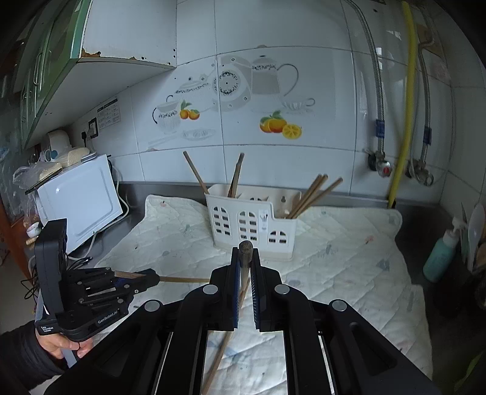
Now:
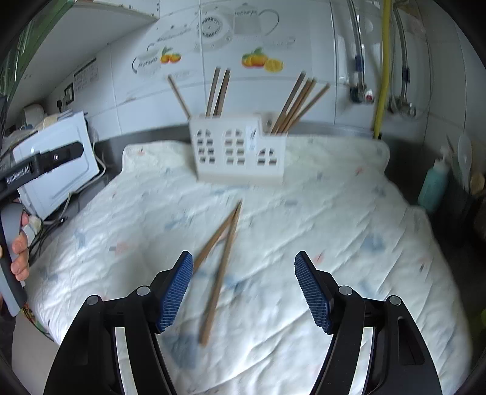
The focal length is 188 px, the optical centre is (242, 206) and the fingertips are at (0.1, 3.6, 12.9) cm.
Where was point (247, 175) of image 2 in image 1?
[258, 250]
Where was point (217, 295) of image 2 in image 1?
[219, 360]
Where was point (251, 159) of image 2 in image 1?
[263, 237]
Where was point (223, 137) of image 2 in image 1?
[237, 216]
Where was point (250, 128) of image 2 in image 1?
[262, 212]
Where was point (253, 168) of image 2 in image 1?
[264, 244]
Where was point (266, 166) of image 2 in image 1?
[277, 244]
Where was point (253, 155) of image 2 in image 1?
[265, 234]
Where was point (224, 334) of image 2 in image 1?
[220, 389]
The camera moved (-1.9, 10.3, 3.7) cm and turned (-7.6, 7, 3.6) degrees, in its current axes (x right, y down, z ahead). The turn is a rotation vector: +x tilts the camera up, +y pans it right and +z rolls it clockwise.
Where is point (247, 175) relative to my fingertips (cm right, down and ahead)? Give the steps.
In image 1: (258, 250)
Lens distortion: small
Corrected for the turn = (258, 250) rotated by (7.6, -7, -3.6) degrees = (237, 224)
Shift in y = 224 - 175 = 49 px
Pixels from centre = 224 - 206 = 18 px
Depth = (focal length * move down - pixels from centre * move ahead) / shift = (188 * 10.3 - 18 * 3.7) / 49 = (1936.4 - 66.6) / 49 = 1869.8 / 49 = 38.2 cm
Right of the camera ~ 0.9 cm
Down from the camera ~ -6.4 cm
From the fingertips = (right, down, depth) - fingertips = (0.9, -6.4, 38.2) - (0.1, 3.6, 12.9) = (0.8, -10.0, 25.3) cm
Between the fingers? no
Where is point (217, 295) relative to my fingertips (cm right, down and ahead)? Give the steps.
In image 1: (219, 360)
Lens distortion: too large to triangulate
Estimated depth ~ 19.0 cm
Right of the camera ~ -2.8 cm
Down from the camera ~ 9.8 cm
From the fingertips = (right, down, depth) - fingertips = (-2.8, 9.8, 19.0) - (0.1, 3.6, 12.9) = (-2.9, 6.2, 6.1) cm
Between the fingers? no
